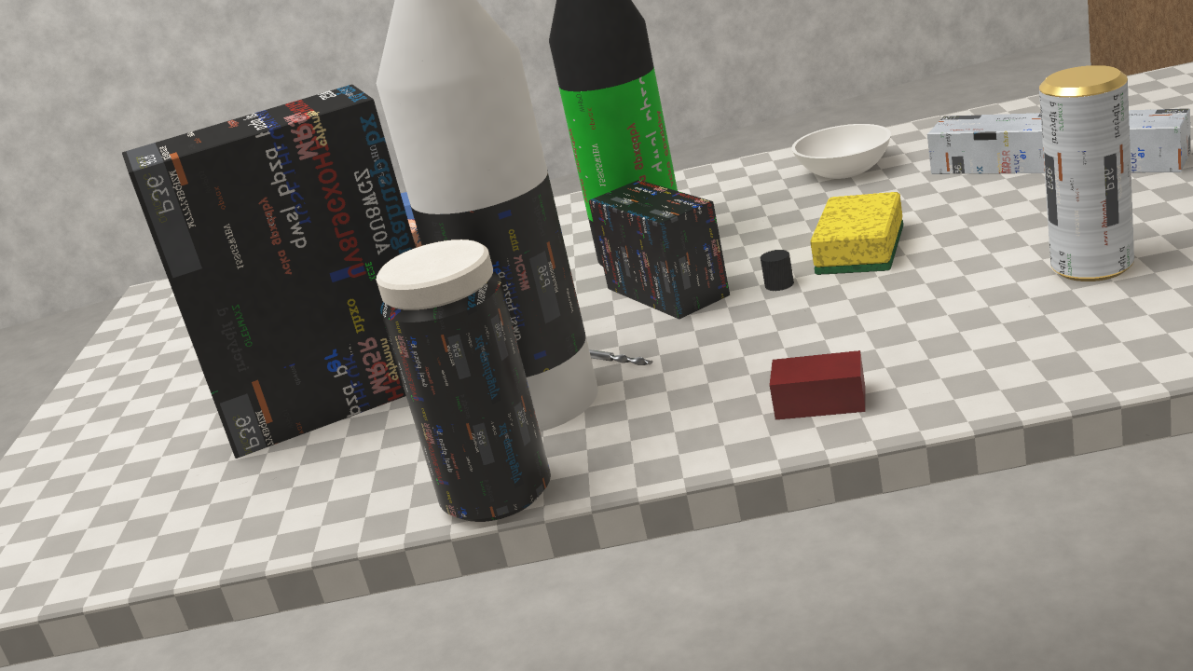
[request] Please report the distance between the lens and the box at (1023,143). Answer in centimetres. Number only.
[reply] 105.8
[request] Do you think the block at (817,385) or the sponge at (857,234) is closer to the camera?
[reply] block
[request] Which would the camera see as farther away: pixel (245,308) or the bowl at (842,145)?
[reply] bowl at (842,145)
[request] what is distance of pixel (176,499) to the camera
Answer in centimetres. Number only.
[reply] 86.5
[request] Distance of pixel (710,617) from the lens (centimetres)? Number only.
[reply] 176.0
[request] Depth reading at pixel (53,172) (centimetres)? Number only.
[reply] 332.7
